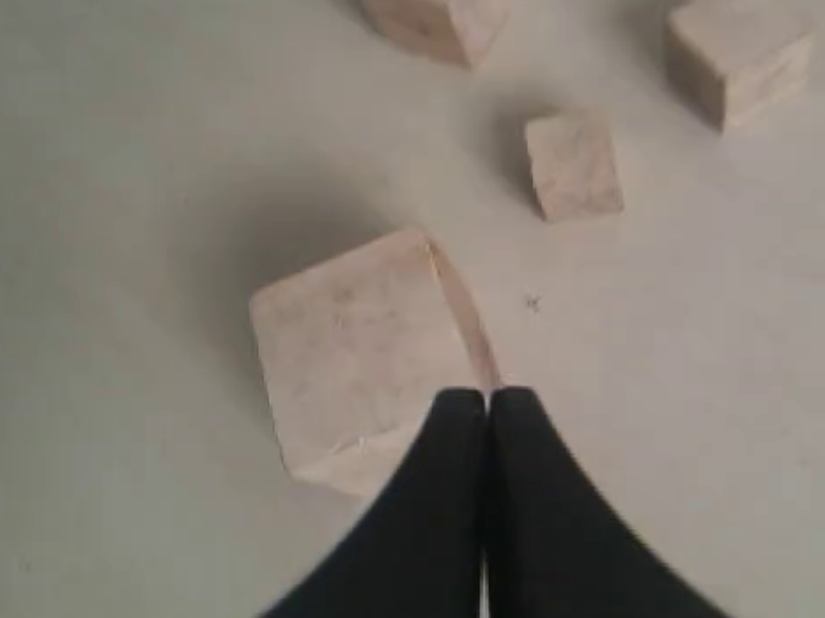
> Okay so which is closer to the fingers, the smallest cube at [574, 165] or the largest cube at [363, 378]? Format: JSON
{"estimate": "largest cube"}
